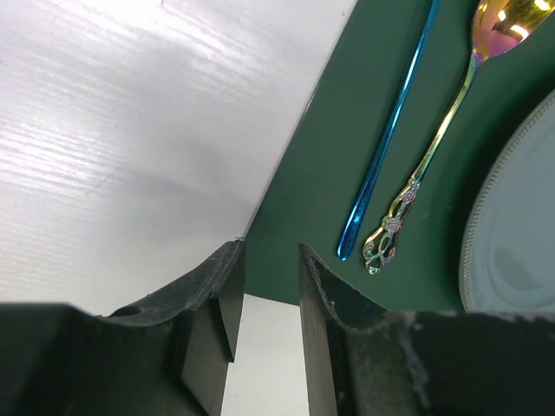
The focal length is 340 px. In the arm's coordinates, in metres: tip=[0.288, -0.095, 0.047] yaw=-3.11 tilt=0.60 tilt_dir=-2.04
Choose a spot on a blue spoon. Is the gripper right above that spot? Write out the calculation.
Blue spoon: at (351, 227)
Spot straight below the gripper: (250, 214)
Gap right in the image ≈ 0.062 m
Gap up in the image ≈ -0.016 m
Image right, in the arm's axes = (cos(yaw), sin(yaw)) = (cos(-3.11), sin(-3.11)) = (-1.000, -0.032)
Image up, in the arm's axes = (-sin(yaw), cos(yaw)) = (0.032, -1.000)
Move = gap right * image right + gap up * image up = 0.062 * (-1.000, -0.032) + (-0.016) * (0.032, -1.000) = (-0.063, 0.014) m
New position = tip + move = (0.288, -0.095) + (-0.063, 0.014) = (0.225, -0.081) m
Distance to move = sqrt((-0.063)^2 + 0.014^2) = 0.065 m
Lined up (within 0.02 m)? 0.065 >= 0.02, so no
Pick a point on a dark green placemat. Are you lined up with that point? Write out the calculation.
Dark green placemat: at (315, 184)
Spot straight below the gripper: (250, 214)
Gap right in the image ≈ 0.037 m
Gap up in the image ≈ 0.014 m
Image right, in the arm's axes = (cos(yaw), sin(yaw)) = (cos(-3.11), sin(-3.11)) = (-1.000, -0.032)
Image up, in the arm's axes = (-sin(yaw), cos(yaw)) = (0.032, -1.000)
Move = gap right * image right + gap up * image up = 0.037 * (-1.000, -0.032) + 0.014 * (0.032, -1.000) = (-0.037, -0.015) m
New position = tip + move = (0.288, -0.095) + (-0.037, -0.015) = (0.251, -0.110) m
Distance to move = sqrt((-0.037)^2 + (-0.015)^2) = 0.040 m
Lined up (within 0.02 m)? 0.040 >= 0.02, so no
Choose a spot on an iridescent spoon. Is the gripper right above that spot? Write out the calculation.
Iridescent spoon: at (504, 22)
Spot straight below the gripper: (250, 214)
Gap right in the image ≈ 0.131 m
Gap up in the image ≈ 0.097 m
Image right, in the arm's axes = (cos(yaw), sin(yaw)) = (cos(-3.11), sin(-3.11)) = (-1.000, -0.032)
Image up, in the arm's axes = (-sin(yaw), cos(yaw)) = (0.032, -1.000)
Move = gap right * image right + gap up * image up = 0.131 * (-1.000, -0.032) + 0.097 * (0.032, -1.000) = (-0.128, -0.101) m
New position = tip + move = (0.288, -0.095) + (-0.128, -0.101) = (0.160, -0.196) m
Distance to move = sqrt((-0.128)^2 + (-0.101)^2) = 0.163 m
Lined up (within 0.02 m)? 0.163 >= 0.02, so no
